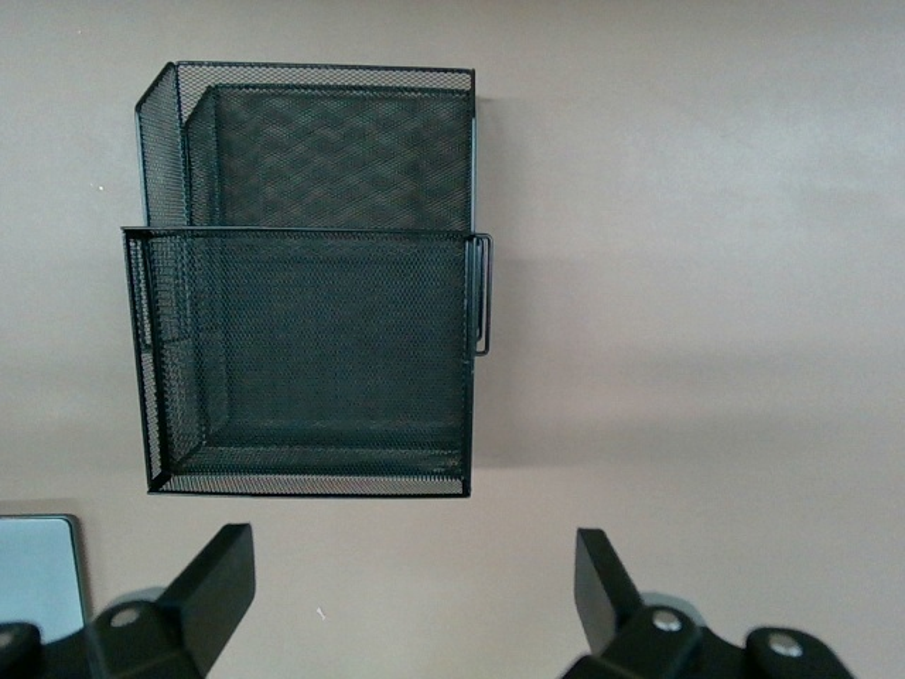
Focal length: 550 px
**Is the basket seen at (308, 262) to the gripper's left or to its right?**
left

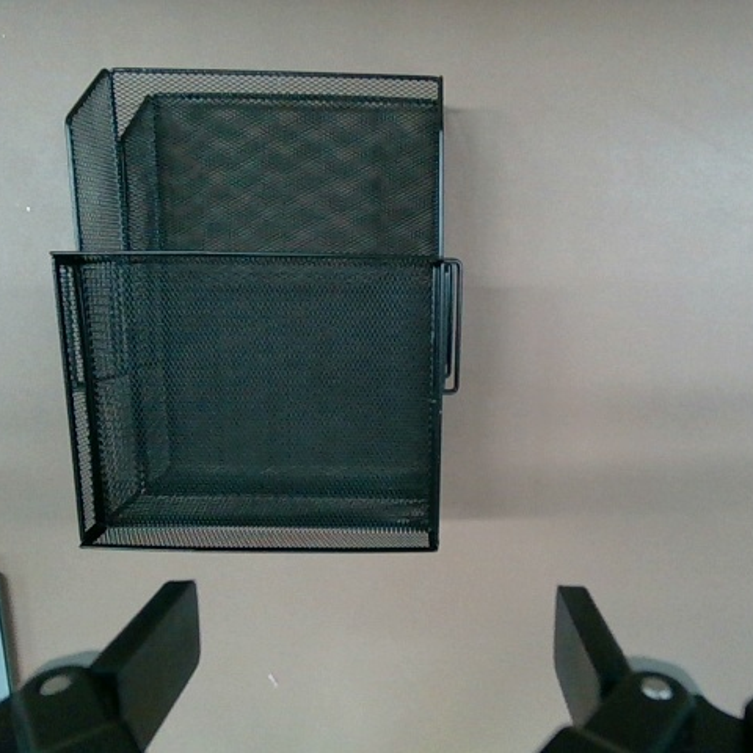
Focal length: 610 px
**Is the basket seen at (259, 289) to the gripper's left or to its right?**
left

